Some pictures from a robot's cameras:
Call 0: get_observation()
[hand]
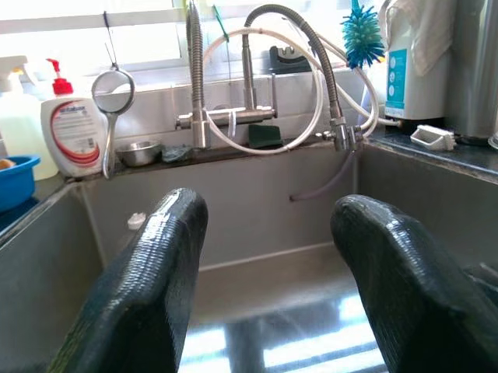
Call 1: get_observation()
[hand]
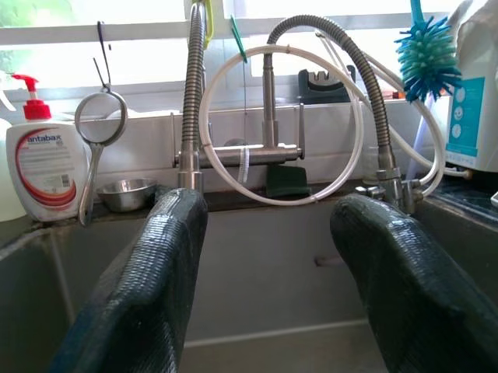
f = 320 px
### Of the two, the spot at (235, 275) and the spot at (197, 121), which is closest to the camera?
The spot at (197, 121)

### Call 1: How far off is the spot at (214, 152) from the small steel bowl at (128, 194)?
12.9 centimeters

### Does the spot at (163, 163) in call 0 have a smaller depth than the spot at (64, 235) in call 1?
No

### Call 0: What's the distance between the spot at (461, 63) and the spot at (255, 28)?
32.2 centimeters

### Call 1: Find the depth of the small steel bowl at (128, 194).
42.6 centimeters

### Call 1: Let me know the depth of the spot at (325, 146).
50.1 centimeters

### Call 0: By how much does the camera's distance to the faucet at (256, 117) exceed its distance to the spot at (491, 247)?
22.0 centimeters

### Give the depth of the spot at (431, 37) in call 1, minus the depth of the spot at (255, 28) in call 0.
-19.0 centimeters

